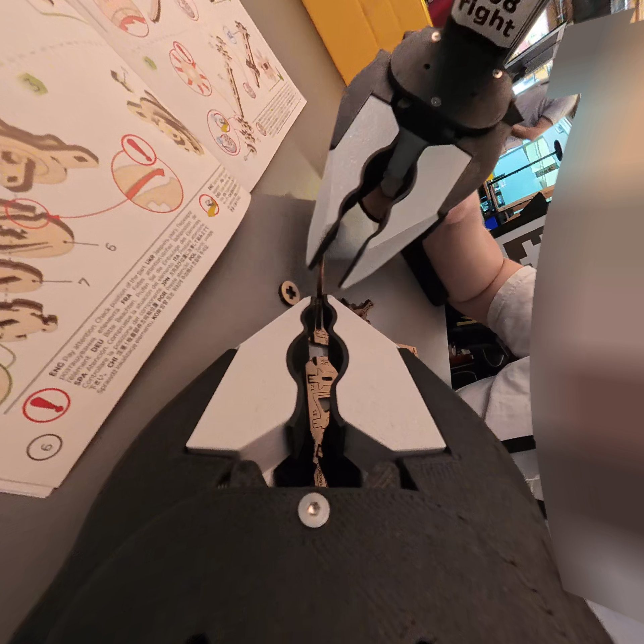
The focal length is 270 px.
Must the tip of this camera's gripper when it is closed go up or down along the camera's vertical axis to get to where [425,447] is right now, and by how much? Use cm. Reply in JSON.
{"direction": "down", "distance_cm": 4.4}

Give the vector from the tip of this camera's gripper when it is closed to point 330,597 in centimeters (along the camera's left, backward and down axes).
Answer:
(-0.2, 11.2, 5.6)

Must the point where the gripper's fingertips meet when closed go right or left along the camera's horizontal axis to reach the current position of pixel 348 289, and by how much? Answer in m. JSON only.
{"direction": "right", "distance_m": 0.022}

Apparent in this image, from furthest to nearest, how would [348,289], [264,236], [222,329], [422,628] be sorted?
[348,289]
[264,236]
[222,329]
[422,628]

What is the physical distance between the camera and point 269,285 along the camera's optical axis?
0.501ft

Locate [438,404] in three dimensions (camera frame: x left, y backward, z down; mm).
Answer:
(-32, -75, 23)

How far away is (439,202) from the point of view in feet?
0.474

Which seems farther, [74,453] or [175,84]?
[175,84]

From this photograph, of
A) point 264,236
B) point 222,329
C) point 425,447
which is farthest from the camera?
point 264,236

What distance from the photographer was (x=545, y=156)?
4.906 metres

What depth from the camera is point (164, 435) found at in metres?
0.068

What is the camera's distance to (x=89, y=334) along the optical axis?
0.079 meters

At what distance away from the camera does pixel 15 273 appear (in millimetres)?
70

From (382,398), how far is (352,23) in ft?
1.372

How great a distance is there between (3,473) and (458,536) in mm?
102

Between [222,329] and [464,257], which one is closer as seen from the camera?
[222,329]

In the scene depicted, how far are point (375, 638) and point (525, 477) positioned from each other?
1.149ft

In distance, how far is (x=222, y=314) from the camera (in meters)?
0.124

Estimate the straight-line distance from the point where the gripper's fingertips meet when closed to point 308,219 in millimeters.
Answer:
78

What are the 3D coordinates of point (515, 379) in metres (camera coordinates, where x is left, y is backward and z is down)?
(-0.247, -0.346, 0.074)

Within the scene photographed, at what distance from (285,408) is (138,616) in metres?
0.043

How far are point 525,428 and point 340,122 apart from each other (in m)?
0.359

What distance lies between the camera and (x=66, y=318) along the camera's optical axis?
76mm

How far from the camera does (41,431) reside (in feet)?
0.232

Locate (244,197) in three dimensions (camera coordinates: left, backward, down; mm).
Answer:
(39, -135, -62)

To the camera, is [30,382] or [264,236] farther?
[264,236]

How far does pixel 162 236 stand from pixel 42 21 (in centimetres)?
6.8
